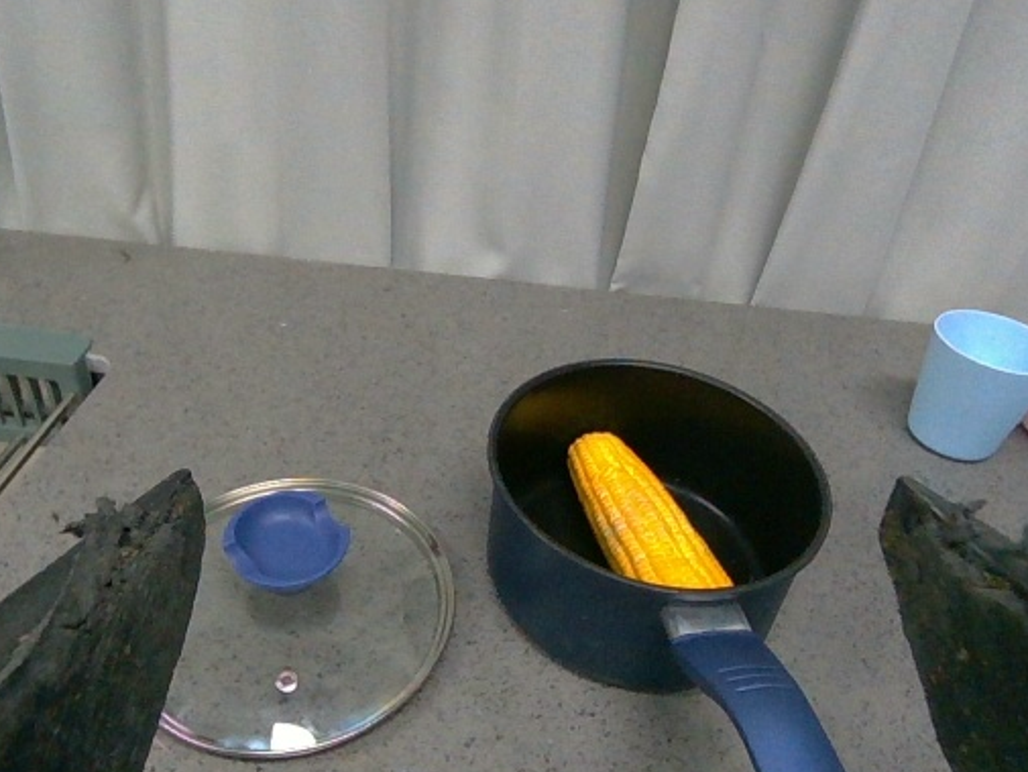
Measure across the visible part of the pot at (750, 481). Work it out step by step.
Physical span ~ 13.3 cm
Edges: (514, 620), (789, 586)
Span in the image = sqrt((789 - 514)**2 + (620 - 586)**2) = 277 px
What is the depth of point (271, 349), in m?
0.622
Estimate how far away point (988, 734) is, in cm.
8.1
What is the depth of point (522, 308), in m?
0.692
